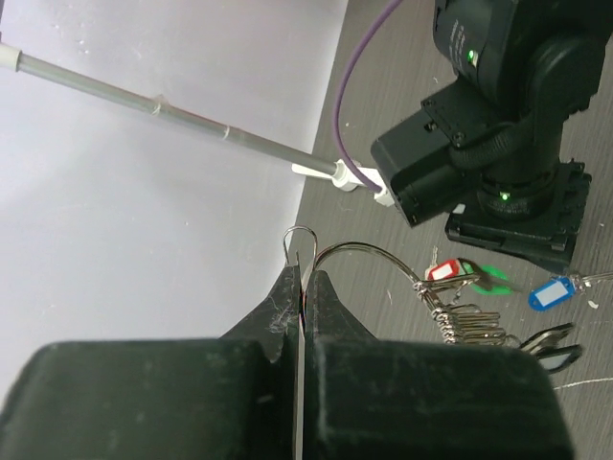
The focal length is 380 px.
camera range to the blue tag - 38.8cm
